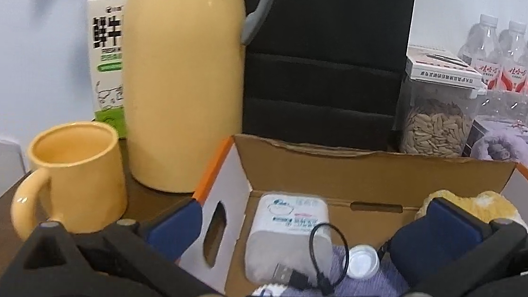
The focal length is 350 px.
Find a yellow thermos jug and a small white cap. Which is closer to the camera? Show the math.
Yellow thermos jug: pixel (187, 31), depth ≈ 30.3 cm
Small white cap: pixel (363, 257), depth ≈ 26.9 cm
Compare the depths: 26.9 < 30.3
Answer: small white cap
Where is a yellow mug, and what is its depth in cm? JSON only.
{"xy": [77, 181], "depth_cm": 24.6}
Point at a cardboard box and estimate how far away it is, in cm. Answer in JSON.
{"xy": [373, 193], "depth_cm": 36.8}
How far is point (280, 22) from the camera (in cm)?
45.5
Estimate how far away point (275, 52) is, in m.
0.467
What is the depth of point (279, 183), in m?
0.364
